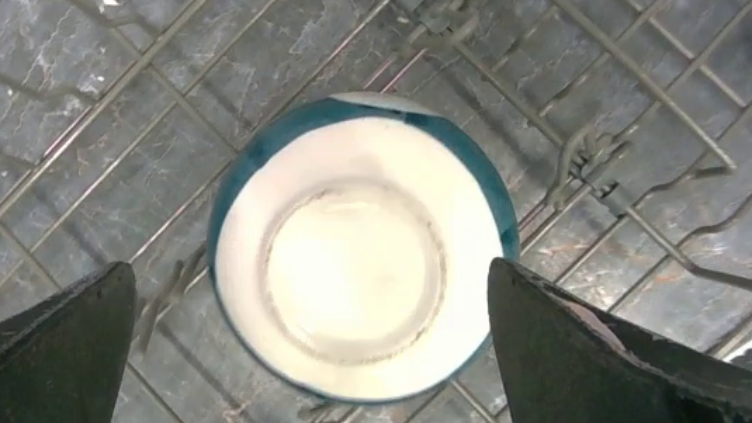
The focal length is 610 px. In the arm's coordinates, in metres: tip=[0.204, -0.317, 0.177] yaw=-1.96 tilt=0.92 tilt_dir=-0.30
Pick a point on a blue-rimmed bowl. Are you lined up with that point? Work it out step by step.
Blue-rimmed bowl: at (363, 224)
Going straight down, the gripper lands at: (323, 262)
Offset right in the image: about 0.013 m
Offset up in the image: about 0.012 m
Image right, in the arm's axes = (cos(yaw), sin(yaw)) = (cos(-1.96), sin(-1.96)) = (-0.379, -0.925)
Image up, in the arm's axes = (-sin(yaw), cos(yaw)) = (0.925, -0.379)
Move = offset right * image right + offset up * image up = 0.013 * (-0.379, -0.925) + 0.012 * (0.925, -0.379) = (0.006, -0.017) m
Target = tip + move = (0.204, -0.317) + (0.006, -0.017) = (0.210, -0.334) m
Distance to move = sqrt(0.006^2 + (-0.017)^2) = 0.018 m
Lined up (within 0.02 m)? 0.018 < 0.02, so yes
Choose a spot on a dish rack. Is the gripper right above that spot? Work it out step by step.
Dish rack: at (20, 33)
Going straight down, the gripper lands at: (323, 262)
Offset right in the image: about -0.181 m
Offset up in the image: about 0.117 m
Image right, in the arm's axes = (cos(yaw), sin(yaw)) = (cos(-1.96), sin(-1.96)) = (-0.379, -0.925)
Image up, in the arm's axes = (-sin(yaw), cos(yaw)) = (0.925, -0.379)
Move = offset right * image right + offset up * image up = -0.181 * (-0.379, -0.925) + 0.117 * (0.925, -0.379) = (0.177, 0.123) m
Target = tip + move = (0.204, -0.317) + (0.177, 0.123) = (0.381, -0.194) m
Distance to move = sqrt(0.177^2 + 0.123^2) = 0.216 m
Lined up (within 0.02 m)? 0.216 >= 0.02, so no
